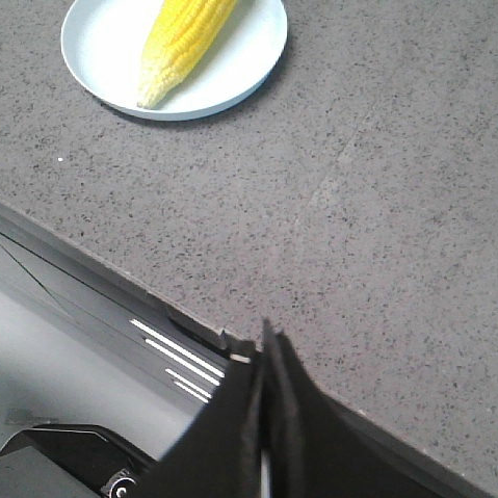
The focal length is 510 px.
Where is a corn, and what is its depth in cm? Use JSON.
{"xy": [186, 28], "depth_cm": 39.1}
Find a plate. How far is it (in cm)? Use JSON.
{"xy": [105, 31], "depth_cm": 44.0}
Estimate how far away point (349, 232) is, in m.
0.355
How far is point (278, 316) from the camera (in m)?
0.327
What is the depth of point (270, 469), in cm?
9.5
